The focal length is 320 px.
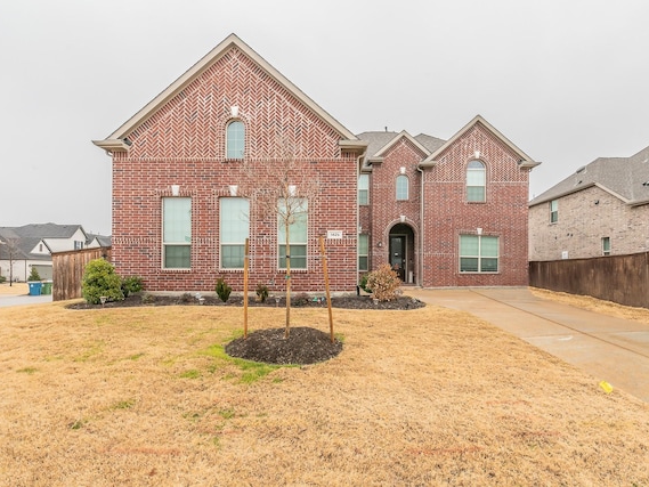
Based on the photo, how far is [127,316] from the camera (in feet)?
26.2

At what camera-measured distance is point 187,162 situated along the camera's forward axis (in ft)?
35.0

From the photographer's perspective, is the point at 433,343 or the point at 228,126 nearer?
the point at 433,343

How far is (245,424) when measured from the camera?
129 inches

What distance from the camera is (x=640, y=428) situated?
3375 mm

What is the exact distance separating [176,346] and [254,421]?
3.10 meters

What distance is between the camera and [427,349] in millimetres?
5804

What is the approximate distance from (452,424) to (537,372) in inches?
91.3

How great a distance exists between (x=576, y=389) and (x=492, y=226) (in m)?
13.7

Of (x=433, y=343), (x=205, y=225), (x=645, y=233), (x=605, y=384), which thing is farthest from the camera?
(x=645, y=233)

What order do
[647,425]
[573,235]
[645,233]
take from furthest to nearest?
[573,235] → [645,233] → [647,425]

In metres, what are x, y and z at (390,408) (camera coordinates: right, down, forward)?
(0.74, 1.87, 3.65)

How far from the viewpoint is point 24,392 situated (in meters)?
3.89

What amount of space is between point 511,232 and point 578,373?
1349 centimetres

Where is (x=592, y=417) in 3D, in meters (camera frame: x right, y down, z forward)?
(2.88, 1.88, 3.57)

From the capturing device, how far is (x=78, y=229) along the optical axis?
43.8m

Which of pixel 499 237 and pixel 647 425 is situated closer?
pixel 647 425

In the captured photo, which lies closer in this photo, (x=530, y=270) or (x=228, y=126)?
(x=228, y=126)

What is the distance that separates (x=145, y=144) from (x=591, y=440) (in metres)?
12.6

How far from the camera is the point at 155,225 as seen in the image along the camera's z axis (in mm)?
10542

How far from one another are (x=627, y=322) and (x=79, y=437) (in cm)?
1140

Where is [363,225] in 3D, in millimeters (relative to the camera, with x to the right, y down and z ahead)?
(2111, -1016, 17768)

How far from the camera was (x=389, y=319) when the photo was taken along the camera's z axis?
8.02 m
